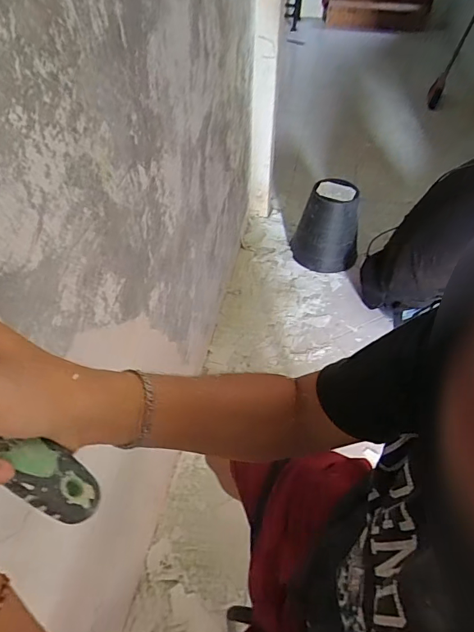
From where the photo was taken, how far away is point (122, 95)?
54.3 cm

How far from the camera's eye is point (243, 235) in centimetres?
171.8

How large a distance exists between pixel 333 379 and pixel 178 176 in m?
0.557

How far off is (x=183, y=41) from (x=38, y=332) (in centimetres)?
57.7

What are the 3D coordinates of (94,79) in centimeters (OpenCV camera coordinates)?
(-15.5, -25.7, 47.2)

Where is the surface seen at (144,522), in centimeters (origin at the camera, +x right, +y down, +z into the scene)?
(-22.2, 49.5, 103.8)

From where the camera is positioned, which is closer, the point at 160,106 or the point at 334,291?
the point at 160,106

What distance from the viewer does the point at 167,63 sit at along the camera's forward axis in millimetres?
673

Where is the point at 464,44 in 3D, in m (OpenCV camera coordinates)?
(1.134, -1.359, 2.165)

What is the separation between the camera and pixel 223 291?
1.522 m

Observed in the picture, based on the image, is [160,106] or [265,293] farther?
[265,293]

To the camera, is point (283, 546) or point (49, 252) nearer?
point (49, 252)

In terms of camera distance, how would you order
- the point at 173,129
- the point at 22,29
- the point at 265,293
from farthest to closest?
the point at 265,293, the point at 173,129, the point at 22,29

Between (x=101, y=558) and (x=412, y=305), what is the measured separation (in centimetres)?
106.6

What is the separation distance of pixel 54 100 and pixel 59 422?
327 millimetres

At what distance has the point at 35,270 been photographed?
42.1 centimetres

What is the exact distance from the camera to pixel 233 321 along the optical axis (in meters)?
1.448

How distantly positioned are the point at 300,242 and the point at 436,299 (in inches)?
19.66

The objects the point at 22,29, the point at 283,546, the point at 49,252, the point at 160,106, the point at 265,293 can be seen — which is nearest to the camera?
the point at 22,29

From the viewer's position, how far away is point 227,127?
115.3 cm

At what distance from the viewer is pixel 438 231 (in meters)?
1.179

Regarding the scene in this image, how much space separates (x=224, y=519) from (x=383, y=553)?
0.846 m

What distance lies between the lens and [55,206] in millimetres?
437
